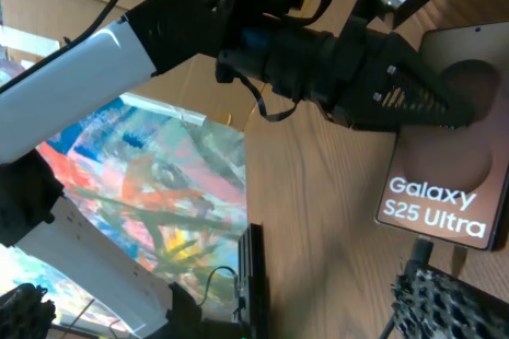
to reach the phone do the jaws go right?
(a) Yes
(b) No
(a)
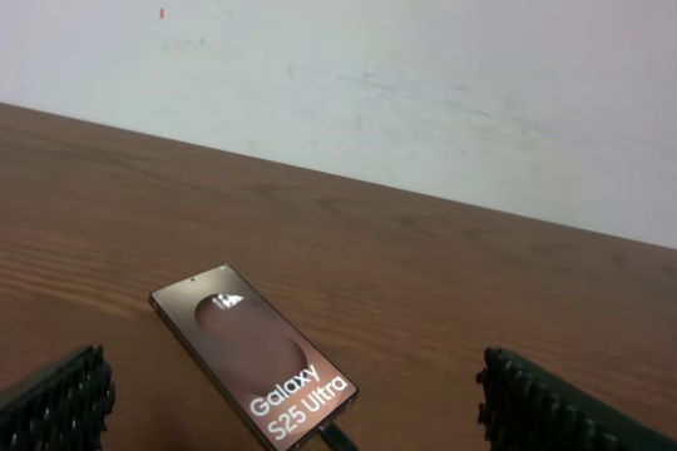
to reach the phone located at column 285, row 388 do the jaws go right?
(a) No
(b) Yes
(a)
